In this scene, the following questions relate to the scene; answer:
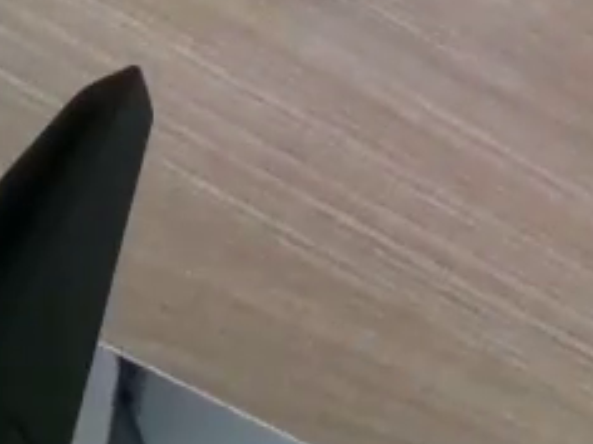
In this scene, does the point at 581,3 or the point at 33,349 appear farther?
the point at 581,3

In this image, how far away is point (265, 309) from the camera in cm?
28.6

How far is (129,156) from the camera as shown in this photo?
0.401 feet

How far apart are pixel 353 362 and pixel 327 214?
0.171ft

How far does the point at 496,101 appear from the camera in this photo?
0.925ft

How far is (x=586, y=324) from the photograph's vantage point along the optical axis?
293 millimetres

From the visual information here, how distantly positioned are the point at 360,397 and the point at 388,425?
0.045 feet

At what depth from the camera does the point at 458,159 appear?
0.283 metres

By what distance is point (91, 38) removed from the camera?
276mm

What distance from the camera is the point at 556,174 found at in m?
0.285

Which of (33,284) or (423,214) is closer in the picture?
(33,284)

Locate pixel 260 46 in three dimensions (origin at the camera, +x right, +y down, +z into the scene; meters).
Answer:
(-0.012, -0.060, 0.278)

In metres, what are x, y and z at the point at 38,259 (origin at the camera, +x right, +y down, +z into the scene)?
(-0.028, 0.004, 0.094)

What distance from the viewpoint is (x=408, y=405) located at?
0.952ft

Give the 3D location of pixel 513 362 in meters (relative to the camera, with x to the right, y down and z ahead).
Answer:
(0.078, 0.050, 0.292)

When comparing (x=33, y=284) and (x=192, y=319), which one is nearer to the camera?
(x=33, y=284)

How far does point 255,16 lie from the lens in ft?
0.910

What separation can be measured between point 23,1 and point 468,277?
17.6 centimetres

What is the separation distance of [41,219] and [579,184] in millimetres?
229

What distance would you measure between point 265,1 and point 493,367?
0.151 metres
